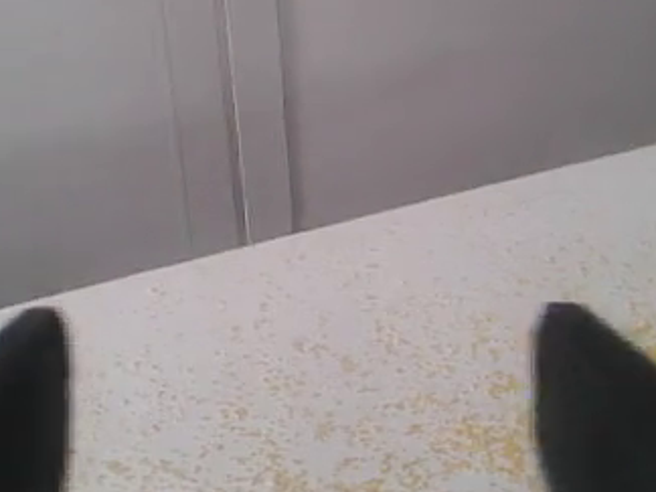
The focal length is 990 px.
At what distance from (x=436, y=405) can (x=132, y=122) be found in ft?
1.969

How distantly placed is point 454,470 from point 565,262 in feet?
0.598

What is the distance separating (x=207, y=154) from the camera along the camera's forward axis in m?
1.057

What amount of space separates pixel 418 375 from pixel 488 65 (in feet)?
2.290

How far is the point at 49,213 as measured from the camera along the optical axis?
1016 mm

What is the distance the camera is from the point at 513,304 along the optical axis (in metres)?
0.558

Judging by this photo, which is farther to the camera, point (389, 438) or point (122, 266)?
point (122, 266)

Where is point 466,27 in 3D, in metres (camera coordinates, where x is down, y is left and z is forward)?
(-0.244, -0.156, 1.103)

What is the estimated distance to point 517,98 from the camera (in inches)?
46.49

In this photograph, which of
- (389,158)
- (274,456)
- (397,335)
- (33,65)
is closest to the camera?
(274,456)

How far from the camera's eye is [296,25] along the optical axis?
1.019 metres

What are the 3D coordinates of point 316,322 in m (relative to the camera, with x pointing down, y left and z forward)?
(0.041, 0.006, 0.556)

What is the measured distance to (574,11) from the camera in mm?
1149

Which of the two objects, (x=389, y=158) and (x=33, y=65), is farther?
(x=389, y=158)

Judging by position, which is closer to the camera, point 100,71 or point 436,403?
point 436,403

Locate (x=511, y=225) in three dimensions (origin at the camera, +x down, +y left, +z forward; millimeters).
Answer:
(-13, -114, 633)

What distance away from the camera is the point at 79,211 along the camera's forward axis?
1028mm

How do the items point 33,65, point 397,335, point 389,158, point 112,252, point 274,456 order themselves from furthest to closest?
1. point 389,158
2. point 112,252
3. point 33,65
4. point 397,335
5. point 274,456

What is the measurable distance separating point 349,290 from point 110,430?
159 mm

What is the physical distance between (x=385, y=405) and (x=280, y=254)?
15.4 cm

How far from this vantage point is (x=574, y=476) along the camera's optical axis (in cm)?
11.0

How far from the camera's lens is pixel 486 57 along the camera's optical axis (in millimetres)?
1134

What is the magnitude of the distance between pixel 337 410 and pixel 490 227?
0.626 ft
